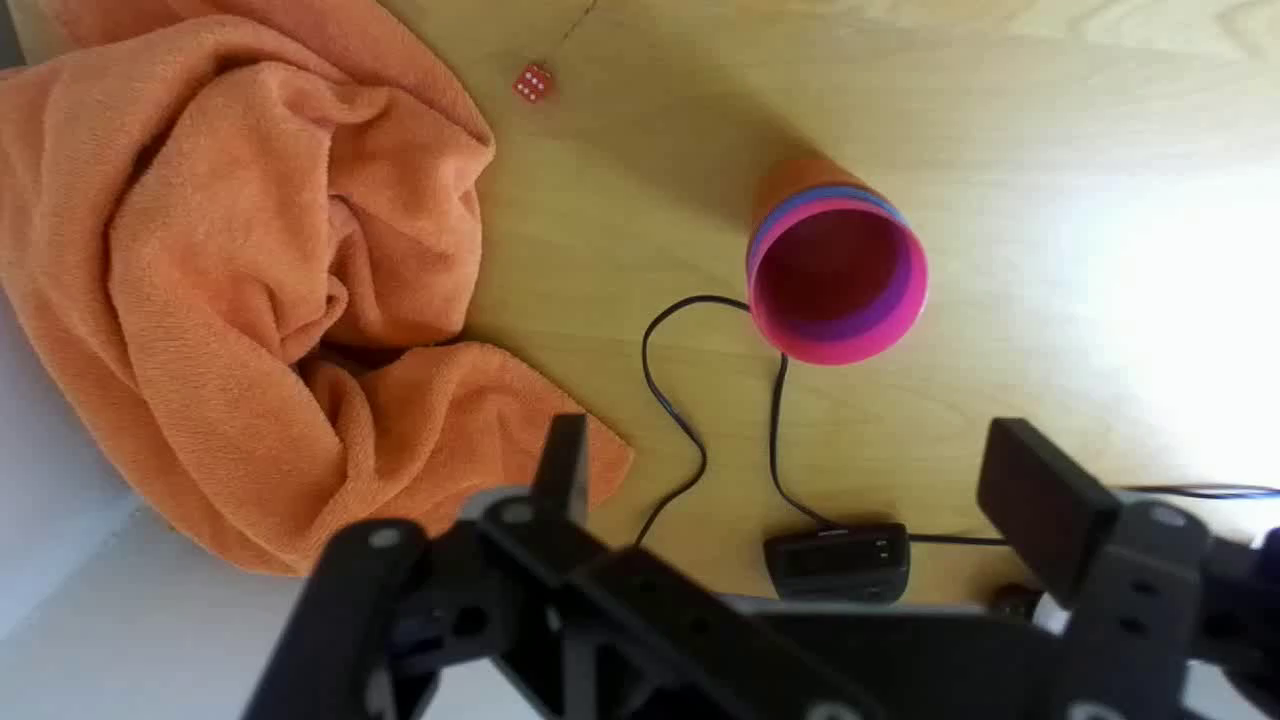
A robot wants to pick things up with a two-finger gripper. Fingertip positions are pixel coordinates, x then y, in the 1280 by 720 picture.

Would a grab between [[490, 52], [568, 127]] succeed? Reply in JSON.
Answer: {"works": true}

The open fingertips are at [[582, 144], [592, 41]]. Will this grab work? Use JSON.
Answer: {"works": false, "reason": "misses"}

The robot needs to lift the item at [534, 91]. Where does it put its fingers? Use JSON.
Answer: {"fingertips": [[512, 52], [560, 112]]}

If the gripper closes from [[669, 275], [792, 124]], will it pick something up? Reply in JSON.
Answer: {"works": false, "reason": "slips"}

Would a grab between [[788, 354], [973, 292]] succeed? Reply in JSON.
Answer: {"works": false, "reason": "slips"}

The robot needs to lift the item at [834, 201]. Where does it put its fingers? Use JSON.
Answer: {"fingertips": [[733, 234], [889, 175]]}

